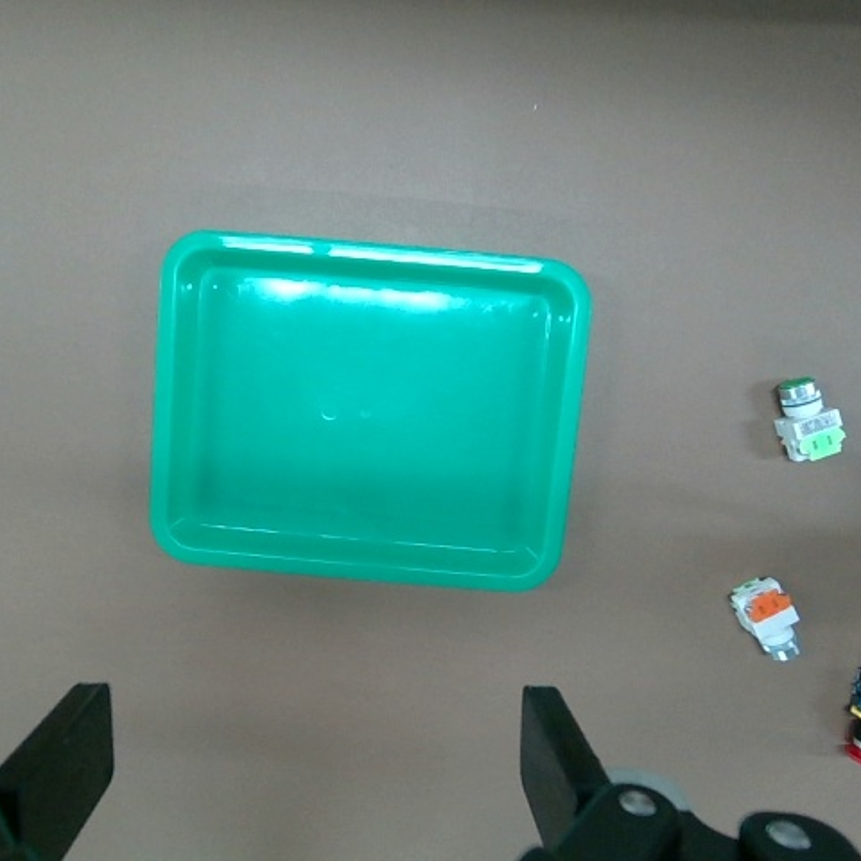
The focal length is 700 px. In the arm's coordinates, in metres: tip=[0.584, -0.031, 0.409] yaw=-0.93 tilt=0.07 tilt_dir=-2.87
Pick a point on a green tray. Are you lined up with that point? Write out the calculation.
Green tray: pixel (357, 413)
Spot straight below the gripper: (363, 435)
Error right in the picture ~ -0.005 m
Error up in the picture ~ 0.019 m
Picture right, in the arm's axes = (cos(yaw), sin(yaw)) = (cos(-0.93), sin(-0.93)) = (0.598, -0.802)
Picture up, in the arm's axes = (-sin(yaw), cos(yaw)) = (0.802, 0.598)
Move = error right * picture right + error up * picture up = -0.005 * (0.598, -0.802) + 0.019 * (0.802, 0.598) = (0.012, 0.015) m
Goal = tip + move = (0.584, -0.031) + (0.012, 0.015) = (0.596, -0.016) m
Distance to move = sqrt(0.012**2 + 0.015**2) = 0.019 m
Lined up (within 0.02 m)? 0.019 < 0.02, so yes
